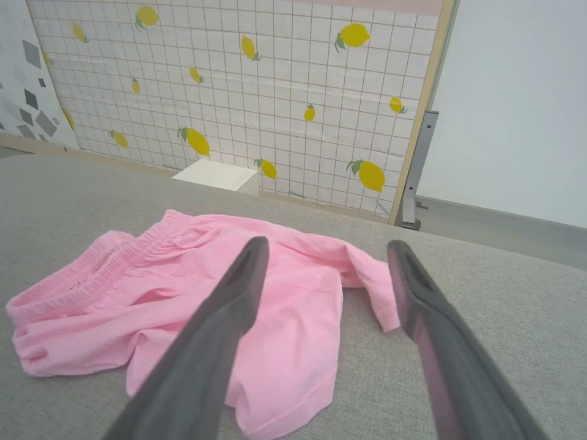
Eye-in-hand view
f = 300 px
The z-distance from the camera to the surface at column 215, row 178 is 96.1 centimeters.
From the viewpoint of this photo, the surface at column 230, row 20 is 79.0 centimeters away.
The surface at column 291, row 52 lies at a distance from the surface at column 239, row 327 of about 83.8 centimeters.
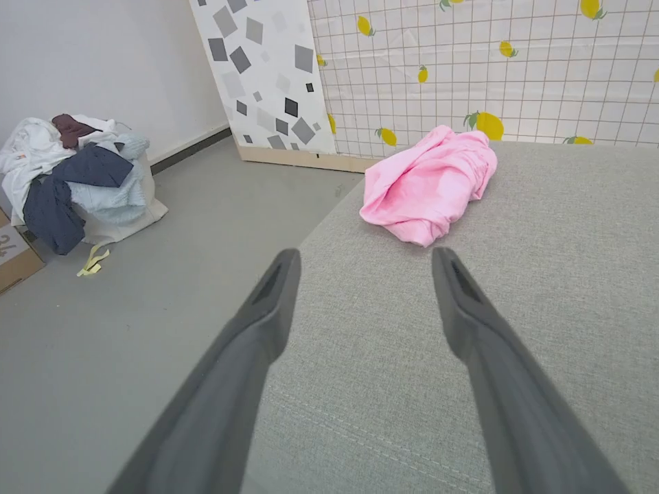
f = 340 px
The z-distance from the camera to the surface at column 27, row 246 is 117.3 centimeters.
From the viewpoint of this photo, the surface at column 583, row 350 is 22.7 centimeters away.
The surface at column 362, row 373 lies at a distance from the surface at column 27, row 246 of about 139.9 centimeters.
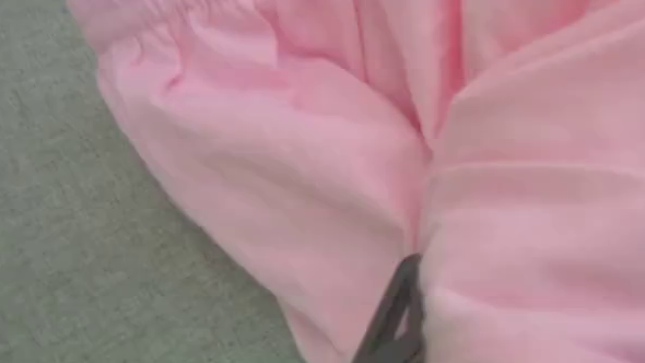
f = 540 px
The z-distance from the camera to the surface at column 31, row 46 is 19.7 centimeters.
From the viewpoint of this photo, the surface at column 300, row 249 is 12.8 centimeters away.
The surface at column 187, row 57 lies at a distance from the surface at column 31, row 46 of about 8.3 centimeters.
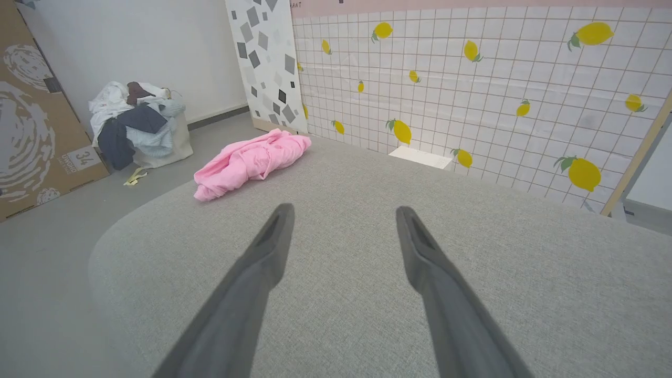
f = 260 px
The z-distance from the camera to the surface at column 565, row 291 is 25.7 centimeters.
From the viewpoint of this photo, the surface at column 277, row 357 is 23.8 centimeters away.
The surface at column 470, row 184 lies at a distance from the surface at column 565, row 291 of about 20.9 centimeters.
